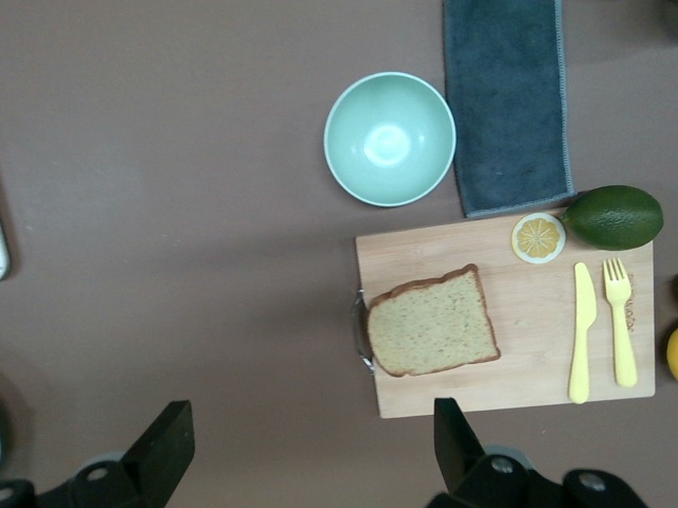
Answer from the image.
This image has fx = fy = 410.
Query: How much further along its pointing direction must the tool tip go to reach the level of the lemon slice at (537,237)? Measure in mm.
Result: 299
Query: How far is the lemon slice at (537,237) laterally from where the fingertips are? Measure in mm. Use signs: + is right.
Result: 234
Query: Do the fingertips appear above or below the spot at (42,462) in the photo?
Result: above
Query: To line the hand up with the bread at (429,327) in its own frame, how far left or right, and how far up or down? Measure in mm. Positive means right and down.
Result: 116, 60
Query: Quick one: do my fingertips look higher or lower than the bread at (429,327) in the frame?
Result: lower
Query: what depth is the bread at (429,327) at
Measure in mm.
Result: 477
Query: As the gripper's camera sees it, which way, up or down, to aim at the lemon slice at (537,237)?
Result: up
